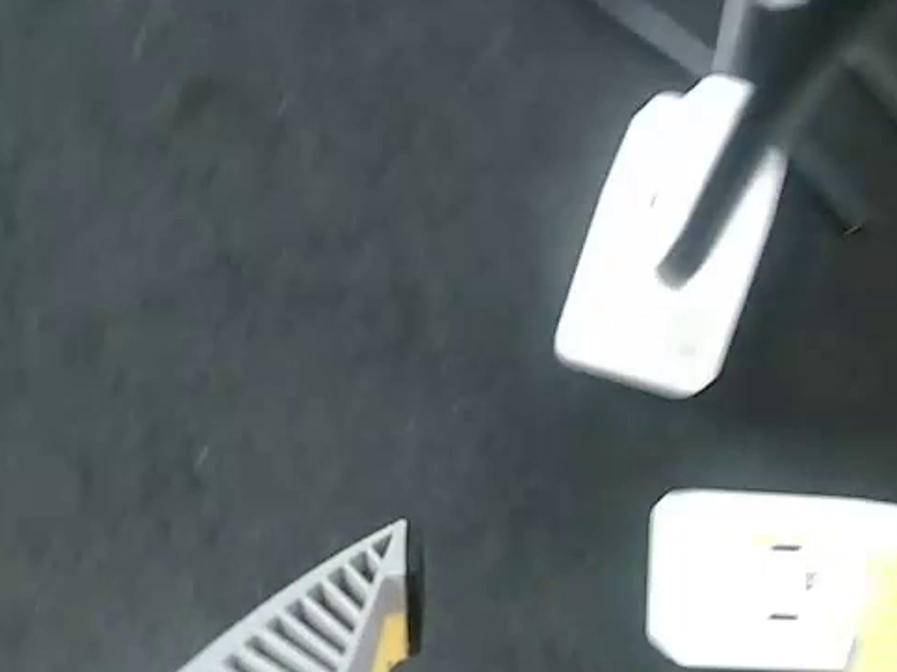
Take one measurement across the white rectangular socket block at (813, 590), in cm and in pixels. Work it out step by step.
Real size: about 3.1 cm
Edges: (810, 670), (818, 496)
Size in pixels = sqrt((818 - 810)^2 + (670 - 496)^2) = 174 px
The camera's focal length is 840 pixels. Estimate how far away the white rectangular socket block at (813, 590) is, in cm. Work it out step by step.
Distance = focal length * real size / size in pixels = 840 * 3.1 / 174 = 15.0 cm
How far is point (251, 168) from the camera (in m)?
0.182
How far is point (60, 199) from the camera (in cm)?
18.6
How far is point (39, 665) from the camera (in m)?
0.184
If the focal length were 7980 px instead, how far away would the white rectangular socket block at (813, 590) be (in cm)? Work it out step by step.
Distance = focal length * real size / size in pixels = 7980 * 3.1 / 174 = 142.2 cm
